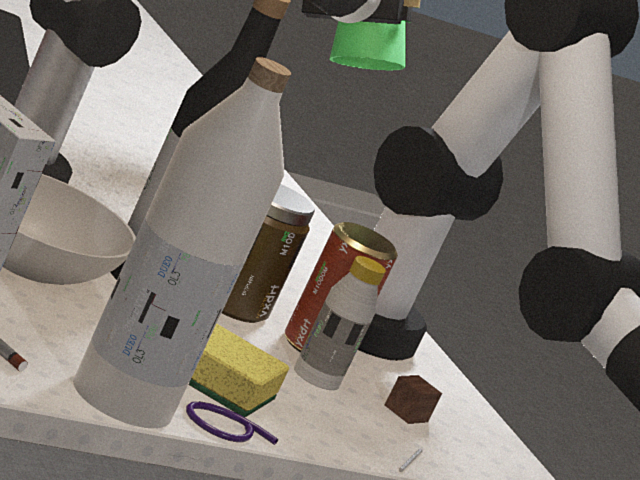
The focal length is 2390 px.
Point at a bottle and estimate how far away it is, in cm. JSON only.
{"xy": [187, 255], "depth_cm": 188.7}
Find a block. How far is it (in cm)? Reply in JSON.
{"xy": [413, 399], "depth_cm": 219.2}
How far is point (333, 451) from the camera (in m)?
2.064
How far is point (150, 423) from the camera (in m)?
1.944
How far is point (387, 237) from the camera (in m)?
2.305
